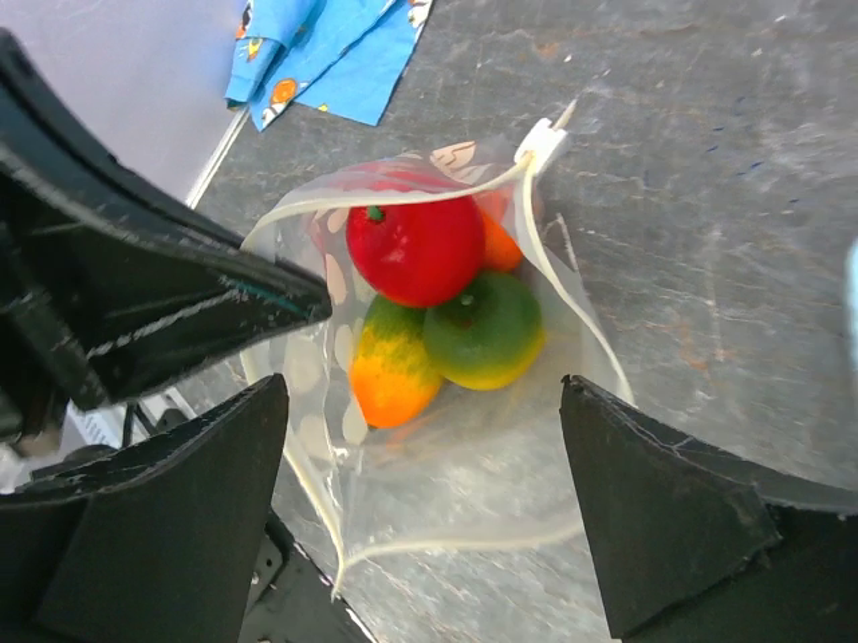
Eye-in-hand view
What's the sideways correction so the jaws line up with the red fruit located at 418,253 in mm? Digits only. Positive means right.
-3
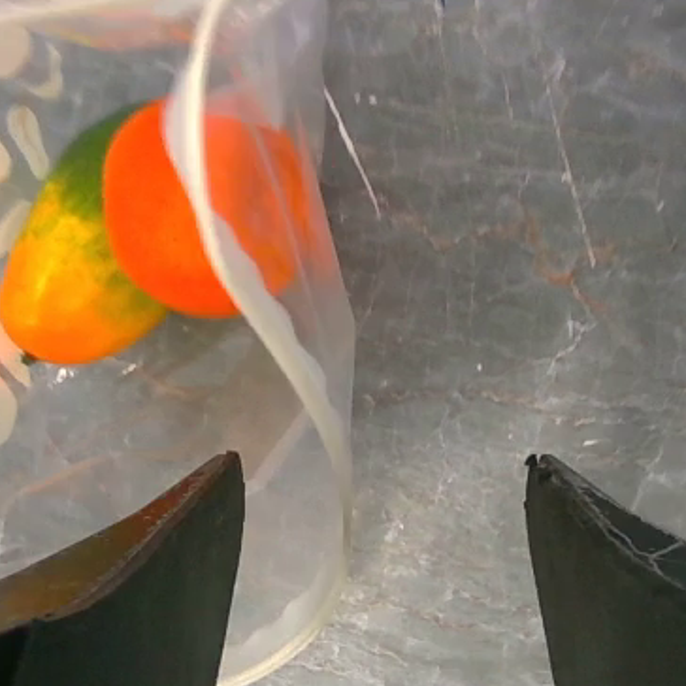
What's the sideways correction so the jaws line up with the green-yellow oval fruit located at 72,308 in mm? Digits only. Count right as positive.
-114
